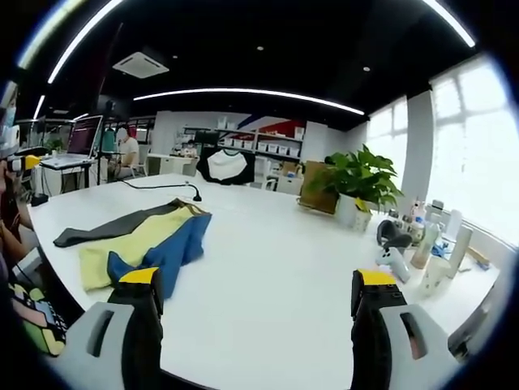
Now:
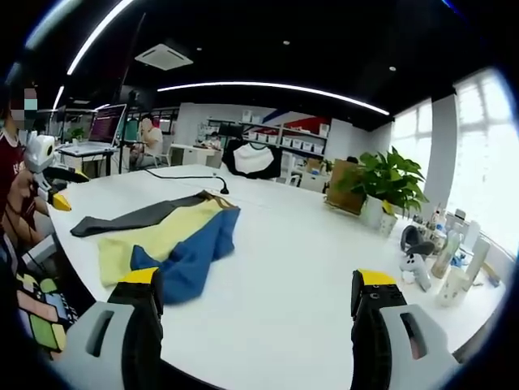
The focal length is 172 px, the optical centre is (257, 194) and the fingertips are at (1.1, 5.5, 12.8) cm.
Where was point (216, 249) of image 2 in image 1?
[186, 254]
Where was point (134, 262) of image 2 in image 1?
[110, 268]
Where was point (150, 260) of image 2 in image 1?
[126, 266]
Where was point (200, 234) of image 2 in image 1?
[171, 240]
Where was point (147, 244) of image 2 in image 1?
[121, 251]
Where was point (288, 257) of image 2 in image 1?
[258, 258]
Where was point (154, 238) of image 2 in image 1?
[128, 245]
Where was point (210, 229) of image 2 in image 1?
[180, 235]
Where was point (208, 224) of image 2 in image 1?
[179, 230]
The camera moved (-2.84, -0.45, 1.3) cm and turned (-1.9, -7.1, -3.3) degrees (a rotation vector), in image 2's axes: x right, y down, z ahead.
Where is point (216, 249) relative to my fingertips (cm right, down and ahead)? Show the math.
Same point in image 1: (186, 254)
Lens distortion: small
Corrected for the turn = (186, 254) rotated by (1.9, 7.1, 3.3) degrees = (207, 242)
Shift in x = 207 - 216 = -9 px, too small to triangulate
Depth ~ 29.6 cm
Right of the camera ~ -7.5 cm
Down from the camera ~ 10.1 cm
Offset = (right, down, depth) - fingertips = (-7.5, 10.1, 29.6) - (1.1, 5.5, 12.8) = (-8.6, 4.6, 16.8) cm
Would the fingertips close on that exact spot? no
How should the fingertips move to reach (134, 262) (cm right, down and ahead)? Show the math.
Same point in image 1: (110, 268)
Lens distortion: too large to triangulate
Depth ~ 17.5 cm
Right of the camera ~ -16.8 cm
Down from the camera ~ 9.2 cm
Offset = (right, down, depth) - fingertips = (-16.8, 9.2, 17.5) - (1.1, 5.5, 12.8) = (-17.9, 3.7, 4.7) cm
Would the fingertips close on that exact spot? no
